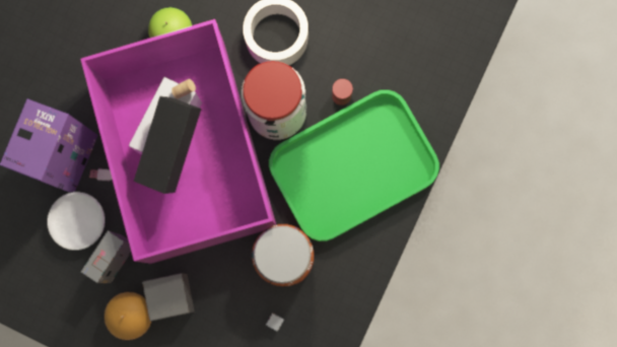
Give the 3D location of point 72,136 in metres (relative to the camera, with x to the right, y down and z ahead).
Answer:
(-0.337, -0.053, 1.226)

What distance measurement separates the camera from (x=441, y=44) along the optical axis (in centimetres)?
135.0

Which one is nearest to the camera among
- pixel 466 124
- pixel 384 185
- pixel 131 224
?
pixel 131 224

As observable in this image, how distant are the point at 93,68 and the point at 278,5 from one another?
29.3cm

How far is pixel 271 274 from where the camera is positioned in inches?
47.33

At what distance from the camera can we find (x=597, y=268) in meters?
1.999

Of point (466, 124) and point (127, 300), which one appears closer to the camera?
point (127, 300)

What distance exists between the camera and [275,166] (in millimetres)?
1325

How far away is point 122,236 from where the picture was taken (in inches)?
50.84

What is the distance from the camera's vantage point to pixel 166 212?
4.322ft

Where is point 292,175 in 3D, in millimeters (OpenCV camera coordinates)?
(-24, 2, 1323)

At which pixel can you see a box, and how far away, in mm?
(166, 144), 1209 mm

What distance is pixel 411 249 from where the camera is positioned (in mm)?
2009

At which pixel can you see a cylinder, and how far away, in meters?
[342, 91], 1.293 meters

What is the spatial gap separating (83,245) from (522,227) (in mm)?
1095

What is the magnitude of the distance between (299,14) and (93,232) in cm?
45.6

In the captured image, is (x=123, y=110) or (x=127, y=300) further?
(x=123, y=110)

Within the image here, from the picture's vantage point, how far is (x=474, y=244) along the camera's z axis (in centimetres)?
200.9

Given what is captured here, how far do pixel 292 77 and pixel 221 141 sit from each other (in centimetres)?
19.6
